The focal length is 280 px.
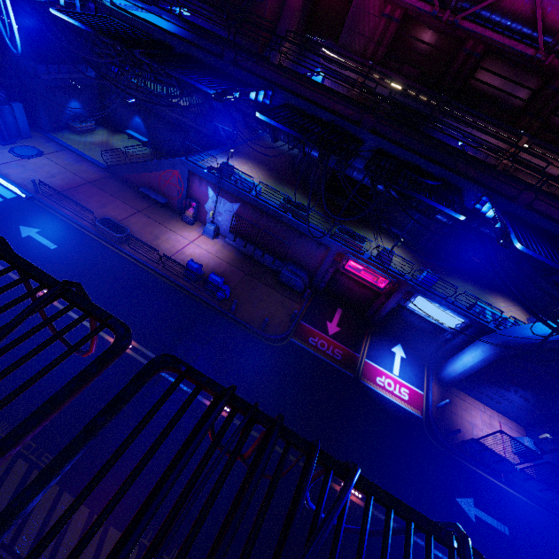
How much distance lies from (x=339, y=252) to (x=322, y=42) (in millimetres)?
21177

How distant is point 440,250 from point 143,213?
944 inches

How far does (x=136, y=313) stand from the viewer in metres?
16.6

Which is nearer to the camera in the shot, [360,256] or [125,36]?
[125,36]

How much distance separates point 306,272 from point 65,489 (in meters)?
17.1

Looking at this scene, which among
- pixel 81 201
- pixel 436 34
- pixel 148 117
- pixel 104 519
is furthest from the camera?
pixel 148 117

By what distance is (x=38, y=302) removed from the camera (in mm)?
2246

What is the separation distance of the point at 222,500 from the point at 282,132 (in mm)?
15869

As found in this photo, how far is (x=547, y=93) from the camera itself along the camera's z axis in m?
15.6

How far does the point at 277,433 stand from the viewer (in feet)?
6.98

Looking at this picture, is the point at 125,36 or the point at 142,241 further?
the point at 142,241

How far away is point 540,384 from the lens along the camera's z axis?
1700 centimetres

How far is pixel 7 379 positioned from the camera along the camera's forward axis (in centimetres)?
1253

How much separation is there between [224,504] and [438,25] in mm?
26718

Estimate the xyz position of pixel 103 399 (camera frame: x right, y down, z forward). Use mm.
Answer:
(-8153, 5568, 13119)

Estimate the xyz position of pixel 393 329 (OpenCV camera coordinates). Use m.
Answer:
(9.00, 3.89, 22.32)

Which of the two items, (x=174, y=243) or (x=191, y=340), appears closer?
(x=191, y=340)

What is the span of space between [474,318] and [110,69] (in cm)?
3687

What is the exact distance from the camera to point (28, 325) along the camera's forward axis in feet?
47.0

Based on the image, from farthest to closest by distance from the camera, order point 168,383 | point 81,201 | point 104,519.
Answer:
1. point 81,201
2. point 168,383
3. point 104,519

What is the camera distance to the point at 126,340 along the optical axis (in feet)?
7.60

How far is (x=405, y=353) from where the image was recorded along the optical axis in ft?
68.7

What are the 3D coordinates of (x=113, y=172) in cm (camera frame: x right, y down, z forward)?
(-1424, -923, 2434)
